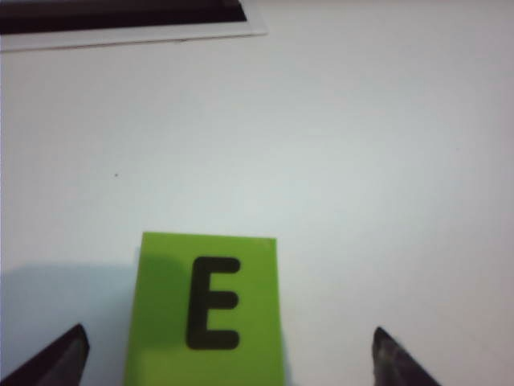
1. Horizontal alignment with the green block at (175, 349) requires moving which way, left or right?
left
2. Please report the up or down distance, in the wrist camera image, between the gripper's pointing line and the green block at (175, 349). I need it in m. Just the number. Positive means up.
-0.018
